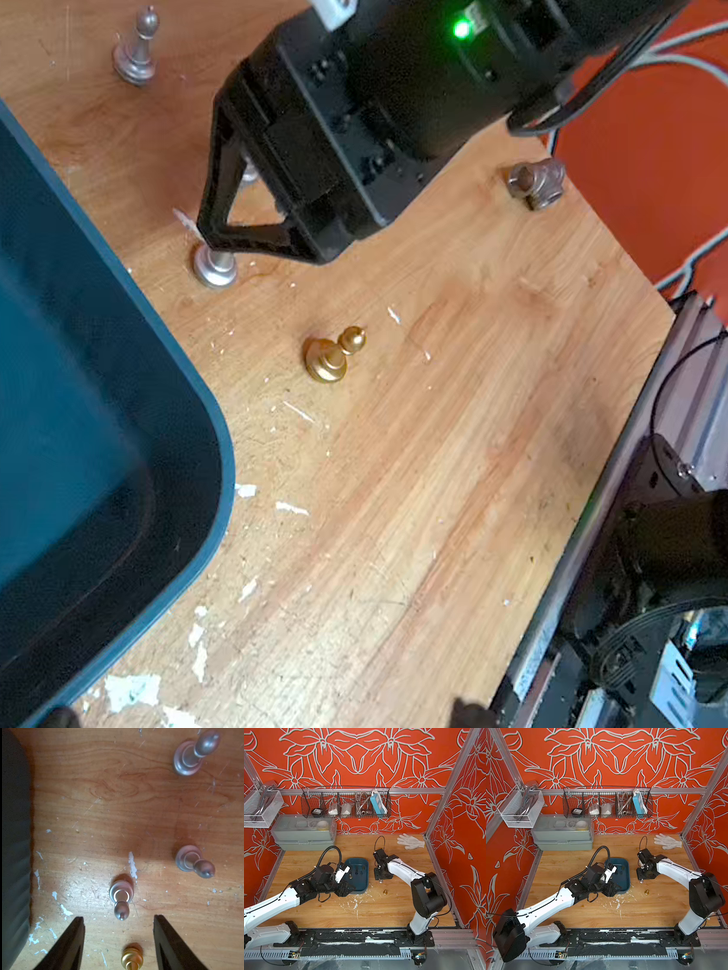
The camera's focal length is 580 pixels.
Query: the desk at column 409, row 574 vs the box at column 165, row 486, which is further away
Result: The desk.
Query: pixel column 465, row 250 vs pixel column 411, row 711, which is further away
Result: Pixel column 465, row 250.
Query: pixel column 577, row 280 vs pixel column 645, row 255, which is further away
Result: Pixel column 645, row 255.
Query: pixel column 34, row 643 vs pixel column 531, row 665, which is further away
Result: Pixel column 531, row 665.
